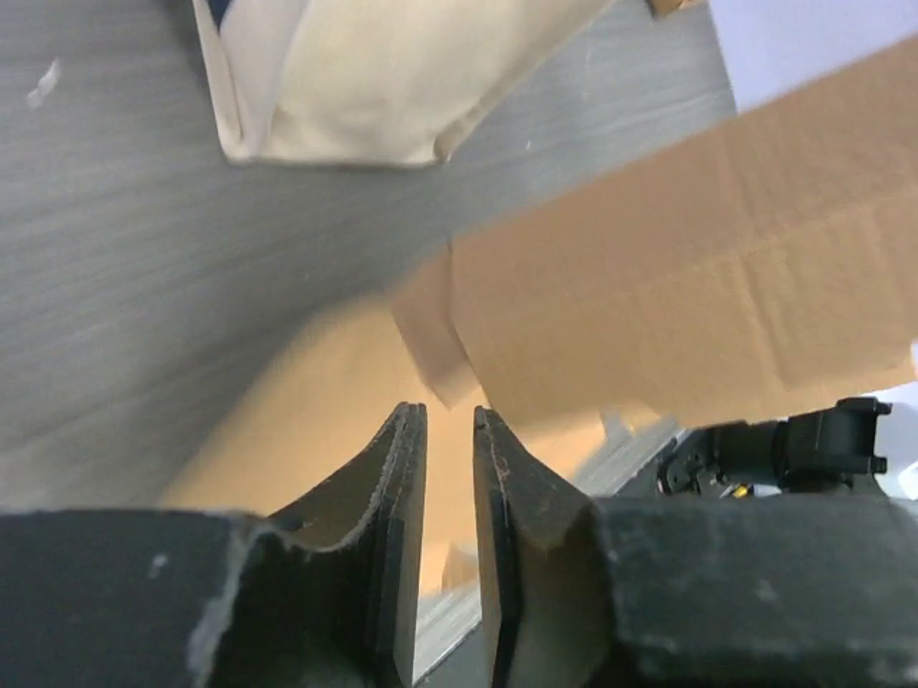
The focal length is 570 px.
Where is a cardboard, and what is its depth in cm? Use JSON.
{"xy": [727, 278], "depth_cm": 12.7}
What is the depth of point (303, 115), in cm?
28.9
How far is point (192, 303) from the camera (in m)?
0.283
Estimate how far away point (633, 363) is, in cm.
14.0
